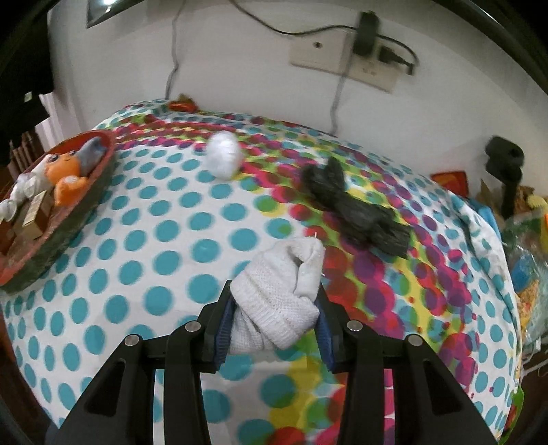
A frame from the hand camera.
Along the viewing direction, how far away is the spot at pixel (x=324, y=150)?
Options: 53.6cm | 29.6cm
29.6cm
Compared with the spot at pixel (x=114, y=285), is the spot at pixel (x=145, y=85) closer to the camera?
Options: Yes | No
No
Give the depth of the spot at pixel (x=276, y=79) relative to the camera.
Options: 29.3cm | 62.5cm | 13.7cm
29.3cm
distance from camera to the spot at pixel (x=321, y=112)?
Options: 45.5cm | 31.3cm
31.3cm
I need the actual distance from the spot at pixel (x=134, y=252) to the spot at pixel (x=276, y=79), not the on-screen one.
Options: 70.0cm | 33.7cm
33.7cm
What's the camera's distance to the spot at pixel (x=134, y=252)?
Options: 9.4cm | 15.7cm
15.7cm
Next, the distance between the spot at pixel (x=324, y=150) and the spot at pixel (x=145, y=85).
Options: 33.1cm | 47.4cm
47.4cm
